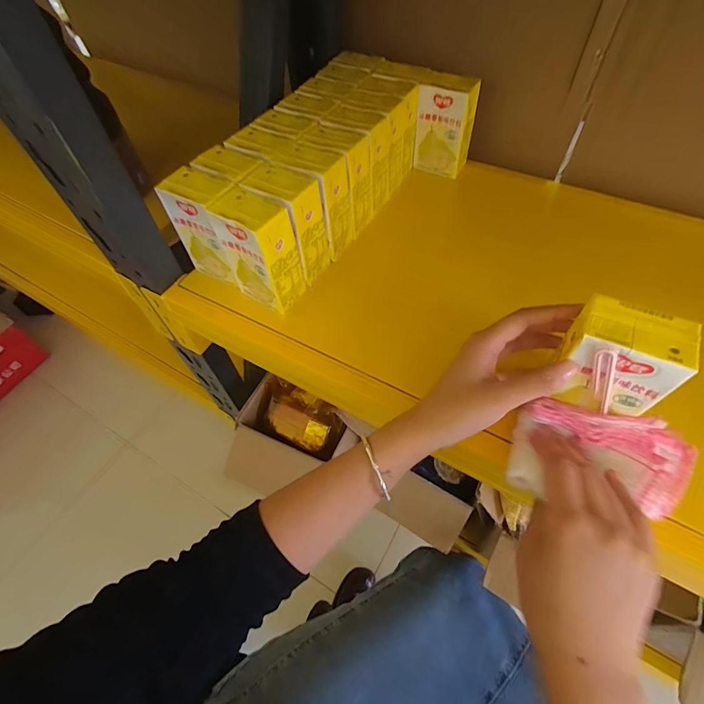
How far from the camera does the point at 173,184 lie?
350mm

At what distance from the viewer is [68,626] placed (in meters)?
0.226

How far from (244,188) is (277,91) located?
0.213 meters

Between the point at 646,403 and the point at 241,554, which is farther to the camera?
the point at 241,554

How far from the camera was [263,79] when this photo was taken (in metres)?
0.448

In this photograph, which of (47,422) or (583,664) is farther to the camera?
(47,422)

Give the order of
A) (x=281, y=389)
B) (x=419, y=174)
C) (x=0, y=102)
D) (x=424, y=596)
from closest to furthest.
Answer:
1. (x=0, y=102)
2. (x=424, y=596)
3. (x=419, y=174)
4. (x=281, y=389)

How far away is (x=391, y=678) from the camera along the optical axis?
0.405 m

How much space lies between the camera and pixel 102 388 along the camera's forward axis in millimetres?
1339

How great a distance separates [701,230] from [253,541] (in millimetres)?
642

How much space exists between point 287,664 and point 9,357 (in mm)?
1205

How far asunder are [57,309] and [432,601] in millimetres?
1496

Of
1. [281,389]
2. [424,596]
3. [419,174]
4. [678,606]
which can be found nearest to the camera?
[678,606]

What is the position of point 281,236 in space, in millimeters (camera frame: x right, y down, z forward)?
(-63, -103, 340)

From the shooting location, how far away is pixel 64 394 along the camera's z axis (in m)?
1.256

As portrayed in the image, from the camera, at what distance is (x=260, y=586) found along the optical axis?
0.296 metres

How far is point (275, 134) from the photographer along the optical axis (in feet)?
1.327

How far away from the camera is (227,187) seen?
1.153ft

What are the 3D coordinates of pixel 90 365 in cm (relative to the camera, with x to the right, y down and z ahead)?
(-91.1, 4.7, 133.1)

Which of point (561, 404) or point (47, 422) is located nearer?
point (561, 404)

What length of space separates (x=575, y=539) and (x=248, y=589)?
0.234 metres

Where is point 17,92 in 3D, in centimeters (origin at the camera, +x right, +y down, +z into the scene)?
(-23.5, -18.2, 26.8)

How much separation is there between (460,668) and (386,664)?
85 millimetres
